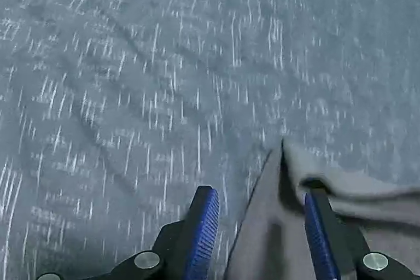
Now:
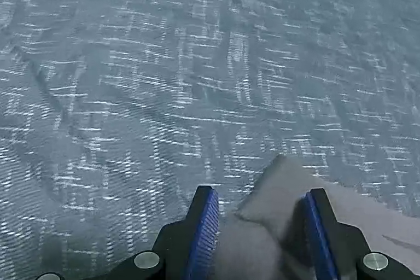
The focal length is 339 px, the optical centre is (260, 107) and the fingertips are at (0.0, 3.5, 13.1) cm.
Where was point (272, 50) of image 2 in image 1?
[301, 36]
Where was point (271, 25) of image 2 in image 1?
[300, 16]
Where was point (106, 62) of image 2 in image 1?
[176, 31]
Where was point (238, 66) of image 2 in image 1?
[275, 45]
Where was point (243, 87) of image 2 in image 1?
[278, 60]
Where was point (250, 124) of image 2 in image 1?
[284, 89]
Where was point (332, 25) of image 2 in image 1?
[348, 22]
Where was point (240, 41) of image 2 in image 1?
[277, 25]
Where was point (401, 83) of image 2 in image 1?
[404, 78]
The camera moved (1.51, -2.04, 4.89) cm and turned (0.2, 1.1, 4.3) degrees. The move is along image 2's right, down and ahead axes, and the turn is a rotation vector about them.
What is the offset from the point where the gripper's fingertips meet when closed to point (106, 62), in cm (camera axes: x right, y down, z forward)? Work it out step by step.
Same point in image 1: (176, 31)
Lens distortion: too large to triangulate
Estimated depth ≈ 14.7 cm
Right of the camera ≈ -7.3 cm
Down from the camera ≈ -2.1 cm
Offset = (right, down, depth) - fingertips = (-7.3, -2.1, 14.7) - (0.0, 3.5, 13.1) = (-7.3, -5.6, 1.6) cm
Between the fingers? no
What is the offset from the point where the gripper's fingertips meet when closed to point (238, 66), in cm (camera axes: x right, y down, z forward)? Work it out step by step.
Same point in image 1: (275, 45)
Lens distortion: small
Corrected for the turn = (275, 45) rotated by (-0.2, -1.1, -4.3) degrees = (264, 46)
Disparity in x = 264 - 238 = 26 px
Pixels from centre = 264 - 260 = 4 px
Depth = (focal length × move right - pixels from centre × move ahead) / disparity = (339 × 1.51 - 4 × 4.89) / 26 = (511.89 - 19.56) / 26 = 492.33 / 26 = 18.9 cm
Right of the camera = (x - centre x) × depth / focal length = (238 - 260) × 18.9 / 339 = -1.2 cm
Down from the camera = (y - centre y) × depth / focal length = (66 - 107) × 18.9 / 339 = -2.3 cm
Offset = (right, down, depth) - fingertips = (-1.2, -2.3, 18.9) - (0.0, 3.5, 13.1) = (-1.2, -5.8, 5.8) cm
Between the fingers? no
